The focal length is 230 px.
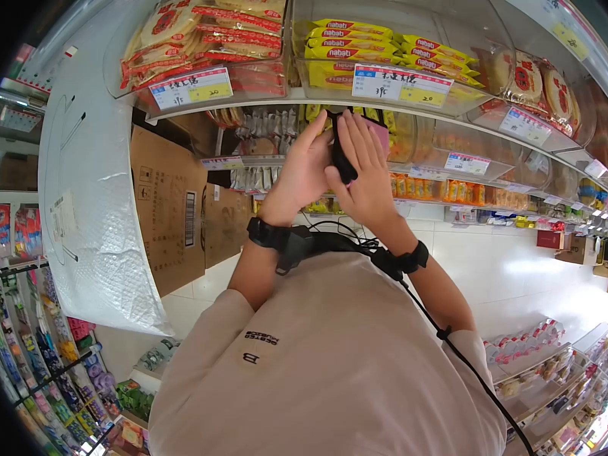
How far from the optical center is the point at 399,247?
0.348m

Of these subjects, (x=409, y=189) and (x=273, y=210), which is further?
(x=409, y=189)

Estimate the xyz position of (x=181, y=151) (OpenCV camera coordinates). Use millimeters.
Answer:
(-274, -168, 449)

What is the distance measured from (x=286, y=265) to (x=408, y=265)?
199 mm

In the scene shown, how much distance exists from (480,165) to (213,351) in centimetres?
54.3

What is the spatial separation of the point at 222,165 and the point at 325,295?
1.218ft

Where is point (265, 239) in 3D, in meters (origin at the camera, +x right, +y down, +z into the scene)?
(-0.056, 0.017, 0.334)

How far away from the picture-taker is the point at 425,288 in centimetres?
34.4

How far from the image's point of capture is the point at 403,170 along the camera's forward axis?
0.563m

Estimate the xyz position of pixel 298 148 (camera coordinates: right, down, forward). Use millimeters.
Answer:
(-9, -102, 289)

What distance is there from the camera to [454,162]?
36.2 centimetres

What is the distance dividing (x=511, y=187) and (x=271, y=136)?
74.8cm

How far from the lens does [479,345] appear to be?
0.248 m

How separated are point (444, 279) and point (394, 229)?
0.122 metres

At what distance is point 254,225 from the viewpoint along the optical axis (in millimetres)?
325

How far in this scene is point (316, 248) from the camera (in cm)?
55.0

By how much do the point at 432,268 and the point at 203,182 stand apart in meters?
0.566

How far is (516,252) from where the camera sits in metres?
1.368

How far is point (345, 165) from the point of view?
1.062ft
